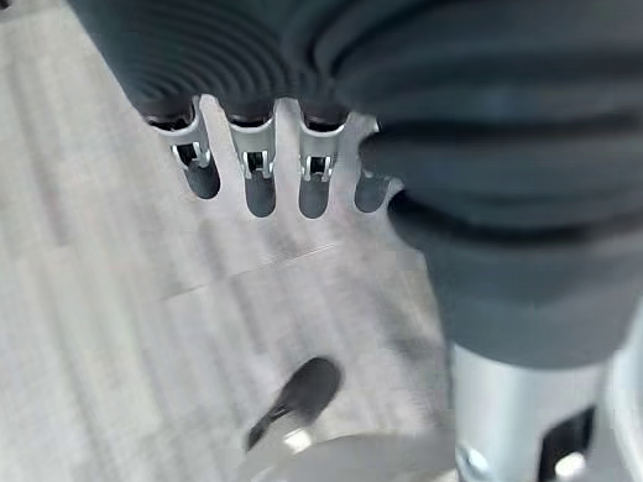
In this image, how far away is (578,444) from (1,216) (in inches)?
27.25

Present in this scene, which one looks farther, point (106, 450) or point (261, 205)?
point (106, 450)

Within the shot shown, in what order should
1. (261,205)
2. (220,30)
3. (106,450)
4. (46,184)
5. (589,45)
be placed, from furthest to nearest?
1. (46,184)
2. (106,450)
3. (261,205)
4. (220,30)
5. (589,45)

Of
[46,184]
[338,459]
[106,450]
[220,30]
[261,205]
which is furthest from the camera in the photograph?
[46,184]

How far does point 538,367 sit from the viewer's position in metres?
0.075

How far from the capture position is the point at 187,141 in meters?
0.126

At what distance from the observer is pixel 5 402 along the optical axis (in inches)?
18.91

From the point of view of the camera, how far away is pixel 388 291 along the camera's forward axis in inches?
23.34

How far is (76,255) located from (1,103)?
26.6 centimetres

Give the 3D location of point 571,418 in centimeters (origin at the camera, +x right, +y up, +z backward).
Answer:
(5.4, -3.9, -8.3)

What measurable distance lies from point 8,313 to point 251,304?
0.331 m

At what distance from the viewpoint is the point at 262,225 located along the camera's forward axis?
0.594 metres

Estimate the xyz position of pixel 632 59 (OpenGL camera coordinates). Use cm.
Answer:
(3.4, 2.0, -4.6)

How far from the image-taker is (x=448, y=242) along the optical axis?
0.066m

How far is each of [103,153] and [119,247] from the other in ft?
0.490

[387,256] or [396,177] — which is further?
[387,256]

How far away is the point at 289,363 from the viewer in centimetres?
54.9

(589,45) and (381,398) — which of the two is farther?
(381,398)

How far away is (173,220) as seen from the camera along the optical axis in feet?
1.895

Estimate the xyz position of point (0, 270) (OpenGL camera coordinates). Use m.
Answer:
(-0.447, -0.041, -0.523)

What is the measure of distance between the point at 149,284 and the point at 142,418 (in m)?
0.184

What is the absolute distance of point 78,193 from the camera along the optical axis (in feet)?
1.863
